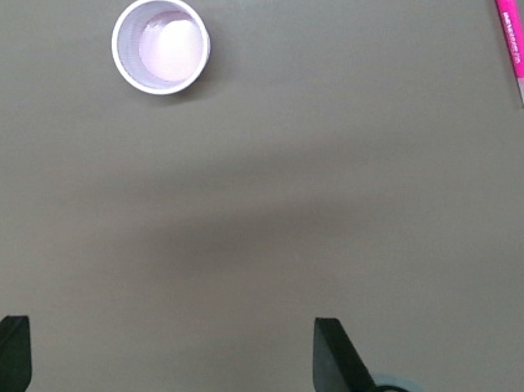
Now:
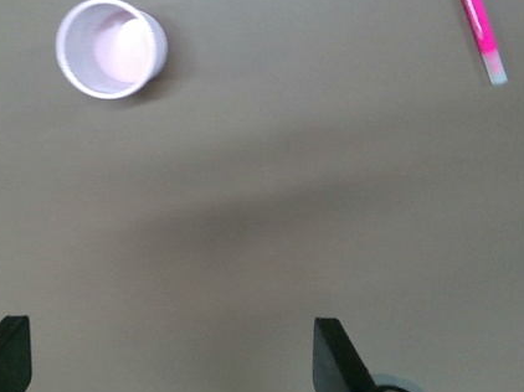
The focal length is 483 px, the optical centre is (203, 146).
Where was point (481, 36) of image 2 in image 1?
[518, 62]
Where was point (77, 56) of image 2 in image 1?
[126, 50]
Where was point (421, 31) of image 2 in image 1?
[460, 52]
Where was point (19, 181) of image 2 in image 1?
[51, 171]
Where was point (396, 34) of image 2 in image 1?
[436, 53]
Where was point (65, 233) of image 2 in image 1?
[92, 226]
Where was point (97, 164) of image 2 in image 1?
[131, 159]
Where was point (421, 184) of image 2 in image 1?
[449, 201]
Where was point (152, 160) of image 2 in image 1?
[185, 159]
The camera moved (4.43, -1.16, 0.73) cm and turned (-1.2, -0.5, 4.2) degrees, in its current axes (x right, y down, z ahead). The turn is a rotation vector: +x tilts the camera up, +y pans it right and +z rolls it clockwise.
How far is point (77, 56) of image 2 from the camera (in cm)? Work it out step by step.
Match in image 1: (126, 50)
Lens distortion: small
With the camera's turn undone = (126, 50) rotated by (1.2, 0.5, -4.2) degrees = (123, 45)
Shift in x = 123 - 77 = 46 px
Pixels from centre = 123 - 203 = -80 px
Depth = (focal length * move right - pixels from centre * move ahead) / shift = (483 * 4.43 - (-80) * 0.73) / 46 = (2139.69 - (-58.4)) / 46 = 2198.09 / 46 = 47.8 cm
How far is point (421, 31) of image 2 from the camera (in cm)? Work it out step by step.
Match in image 1: (460, 52)
Lens distortion: small
With the camera's turn undone = (460, 52) rotated by (1.2, 0.5, -4.2) degrees = (459, 22)
Shift in x = 459 - 421 = 38 px
Pixels from centre = 459 - 203 = 256 px
Depth = (focal length * move right - pixels from centre * move ahead) / shift = (483 * 4.43 - 256 * 0.73) / 38 = (2139.69 - 186.88) / 38 = 1952.81 / 38 = 51.4 cm
